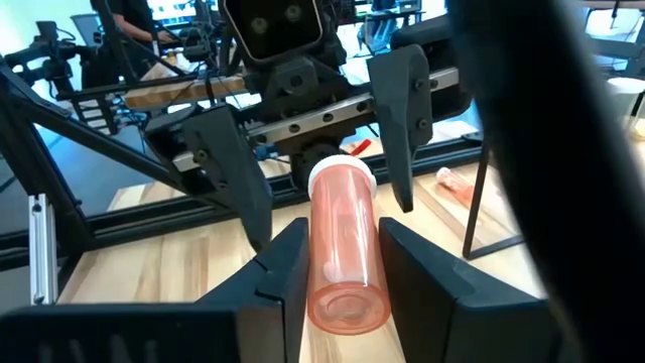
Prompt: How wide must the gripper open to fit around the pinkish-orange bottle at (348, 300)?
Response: About 1.9 centimetres

